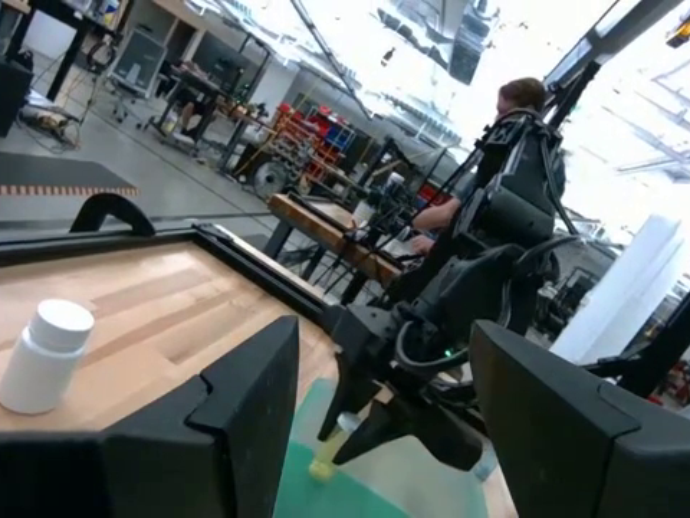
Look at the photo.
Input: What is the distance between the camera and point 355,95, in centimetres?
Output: That's 496.3 centimetres.
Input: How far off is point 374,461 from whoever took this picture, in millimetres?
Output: 500 millimetres or so.
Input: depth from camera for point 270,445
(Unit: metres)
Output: The camera is 0.083 metres from point 270,445.
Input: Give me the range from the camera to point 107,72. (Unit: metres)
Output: I'd say 4.445 metres.
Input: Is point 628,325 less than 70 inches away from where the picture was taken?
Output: No.
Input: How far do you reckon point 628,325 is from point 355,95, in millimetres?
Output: Approximately 3385 millimetres.
